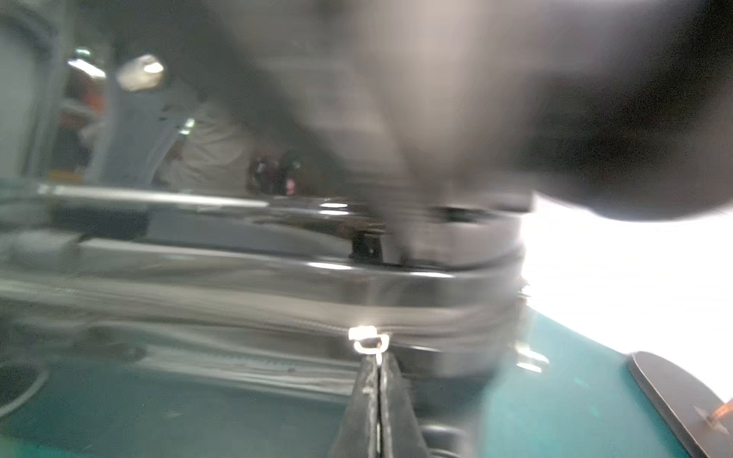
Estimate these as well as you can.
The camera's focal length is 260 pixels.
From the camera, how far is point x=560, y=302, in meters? 0.520m
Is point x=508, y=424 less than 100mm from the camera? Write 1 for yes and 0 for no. 0
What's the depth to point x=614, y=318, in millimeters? 490mm
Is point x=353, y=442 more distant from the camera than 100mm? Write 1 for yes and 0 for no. 0
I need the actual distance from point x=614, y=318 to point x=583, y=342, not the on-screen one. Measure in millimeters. 69mm
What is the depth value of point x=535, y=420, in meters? 0.336m
